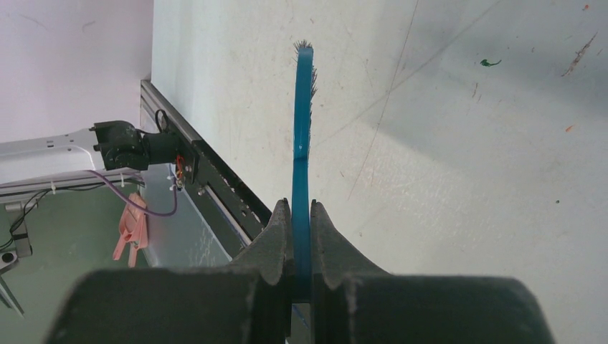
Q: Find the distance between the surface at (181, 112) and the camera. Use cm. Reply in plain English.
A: The range from the camera to the surface at (181, 112) is 64.6 cm.
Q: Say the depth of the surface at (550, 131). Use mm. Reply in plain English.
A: From the lens, the surface at (550, 131) is about 185 mm away.
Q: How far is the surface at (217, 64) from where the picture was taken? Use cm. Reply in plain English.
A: From where the picture was taken, the surface at (217, 64) is about 49.3 cm away.
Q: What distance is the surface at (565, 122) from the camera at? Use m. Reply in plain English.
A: The camera sees the surface at (565, 122) at a depth of 0.179 m.
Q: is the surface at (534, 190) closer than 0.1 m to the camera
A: No.
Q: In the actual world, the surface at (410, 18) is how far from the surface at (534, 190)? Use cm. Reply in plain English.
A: The Euclidean distance from the surface at (410, 18) to the surface at (534, 190) measures 15.5 cm.
